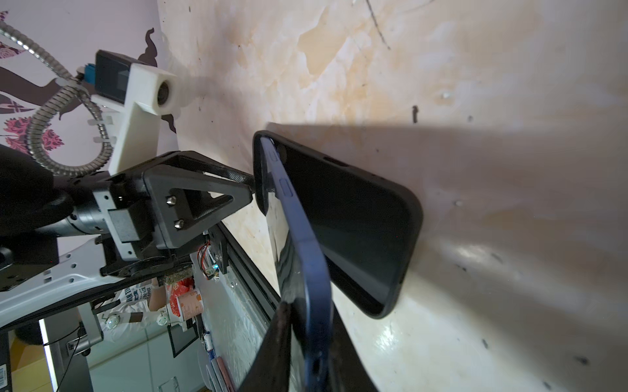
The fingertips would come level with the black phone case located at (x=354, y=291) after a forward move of 3 centimetres.
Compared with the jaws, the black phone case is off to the right.
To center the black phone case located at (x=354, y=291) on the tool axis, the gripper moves 3 centimetres right and 3 centimetres down.
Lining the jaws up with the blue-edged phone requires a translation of 0 centimetres left and 4 centimetres up.
